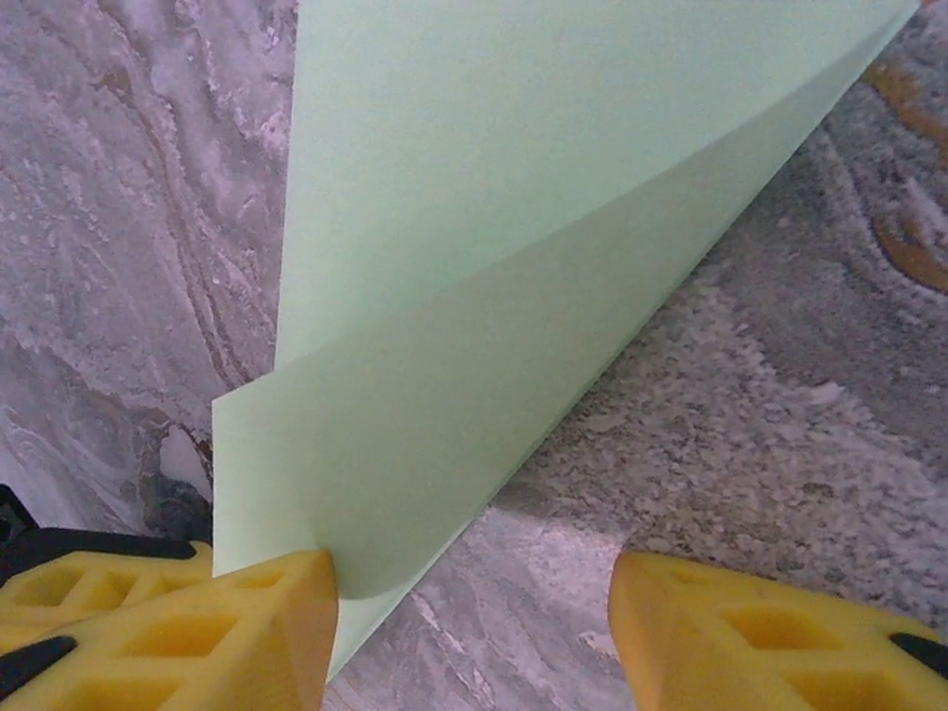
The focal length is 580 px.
How should I move — left/right, up/down — so the gripper aims at the paper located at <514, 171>?

0.5 cm right / 6.1 cm up

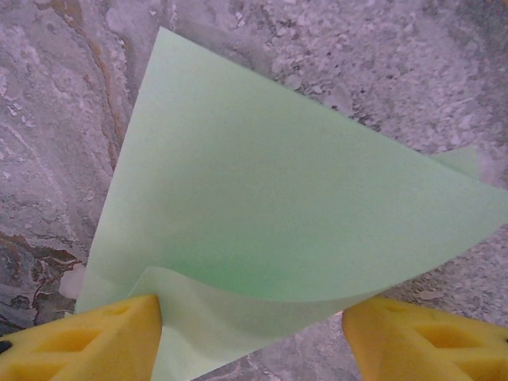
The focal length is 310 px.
How should I move — left/right, up/down — so the gripper aims at the paper located at <248, 190>?

0.3 cm left / 3.5 cm up

